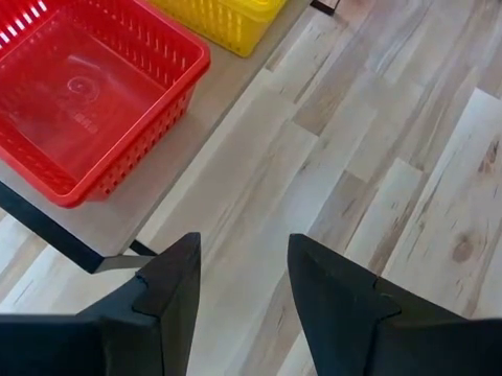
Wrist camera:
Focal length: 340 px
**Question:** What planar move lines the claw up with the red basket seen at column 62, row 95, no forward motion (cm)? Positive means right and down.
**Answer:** -12.3, -3.8

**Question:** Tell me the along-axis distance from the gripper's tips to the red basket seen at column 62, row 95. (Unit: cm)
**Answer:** 15.2

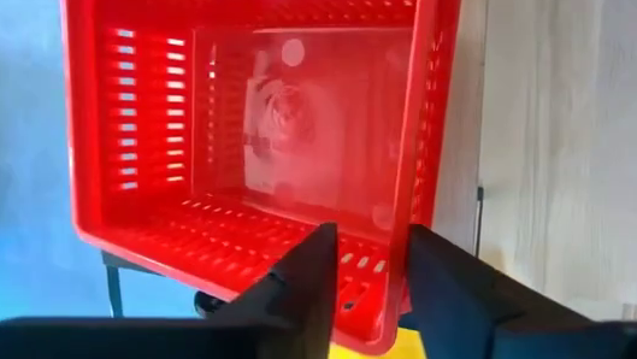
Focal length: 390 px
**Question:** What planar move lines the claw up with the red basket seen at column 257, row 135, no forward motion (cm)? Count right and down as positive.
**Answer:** -5.6, -0.4

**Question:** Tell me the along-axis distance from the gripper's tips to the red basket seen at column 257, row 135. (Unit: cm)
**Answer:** 10.6

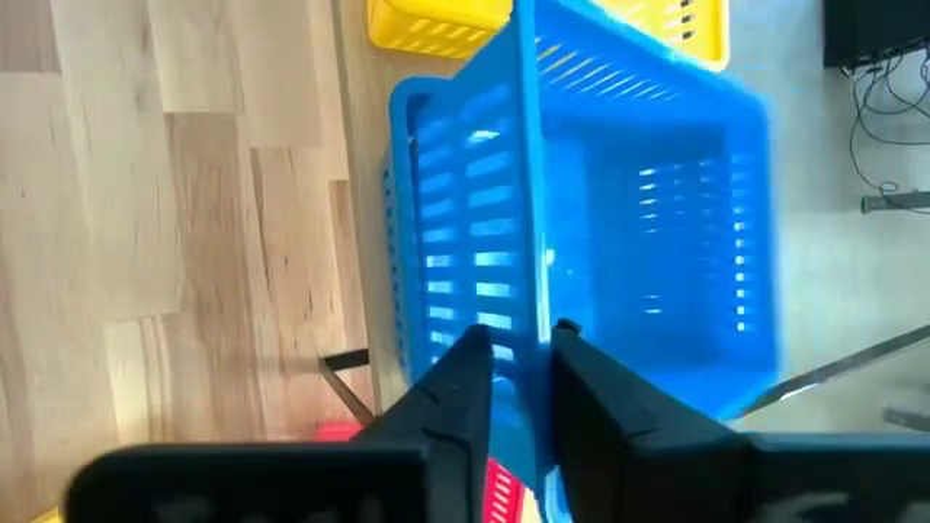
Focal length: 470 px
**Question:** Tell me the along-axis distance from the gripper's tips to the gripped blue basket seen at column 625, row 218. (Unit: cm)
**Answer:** 13.0

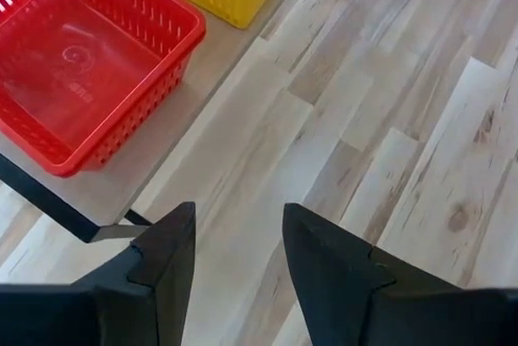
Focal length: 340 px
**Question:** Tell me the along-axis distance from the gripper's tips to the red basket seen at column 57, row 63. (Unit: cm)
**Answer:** 15.2

